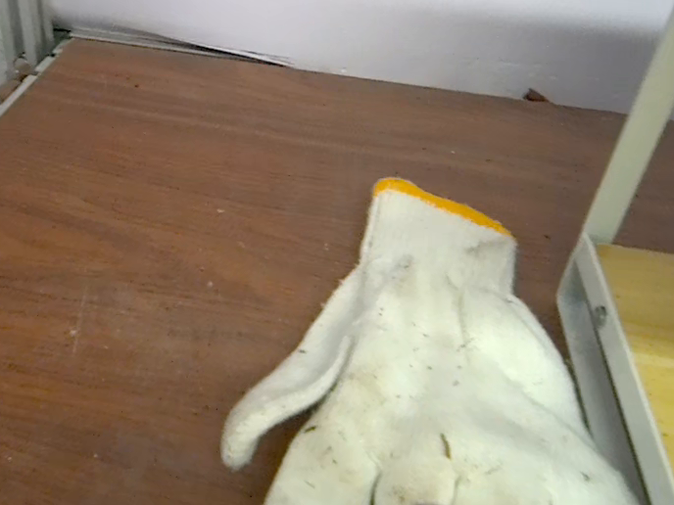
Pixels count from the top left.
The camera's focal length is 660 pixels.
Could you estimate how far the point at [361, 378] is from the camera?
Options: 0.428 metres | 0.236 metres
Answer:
0.236 metres
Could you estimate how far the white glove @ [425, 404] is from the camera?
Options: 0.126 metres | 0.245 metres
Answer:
0.245 metres
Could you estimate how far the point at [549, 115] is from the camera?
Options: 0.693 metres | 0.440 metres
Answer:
0.440 metres
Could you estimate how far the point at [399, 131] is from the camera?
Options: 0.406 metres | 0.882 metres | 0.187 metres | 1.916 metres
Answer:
0.406 metres
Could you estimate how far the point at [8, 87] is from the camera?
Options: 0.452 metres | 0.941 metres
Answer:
0.452 metres
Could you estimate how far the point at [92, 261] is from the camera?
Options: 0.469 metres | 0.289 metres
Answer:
0.289 metres
